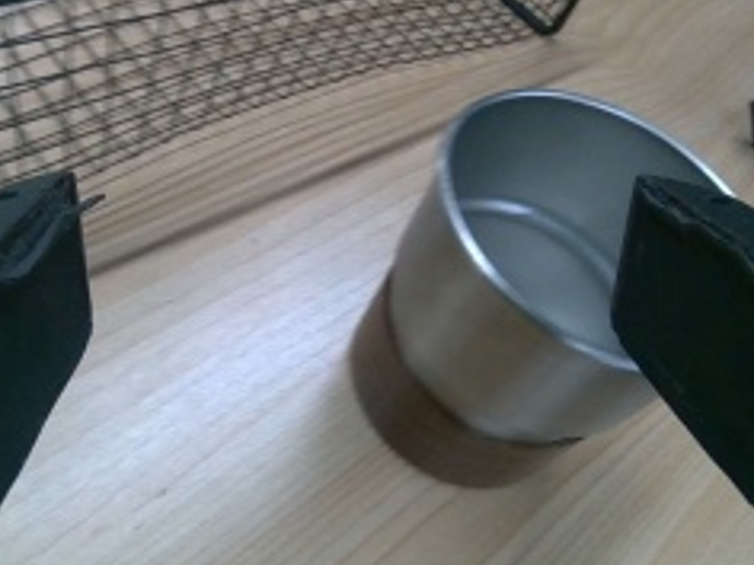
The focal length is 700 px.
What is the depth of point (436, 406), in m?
0.171
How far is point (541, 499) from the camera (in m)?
0.197
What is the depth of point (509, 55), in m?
0.333
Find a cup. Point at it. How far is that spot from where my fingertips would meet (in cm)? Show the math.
Where the fingertips would meet: at (340, 193), depth ≈ 10.8 cm
Cup: at (496, 375), depth ≈ 14.7 cm
Ahead = object depth − fingertip depth = 14.7 − 10.8 = 3.9 cm
Right of the fingertips ≈ 3.5 cm
Down from the fingertips ≈ 3.7 cm
Straight-line distance = √(ahead² + right² + down²) = √(3.9² + 3.5² + 3.7²) = 6.4 cm
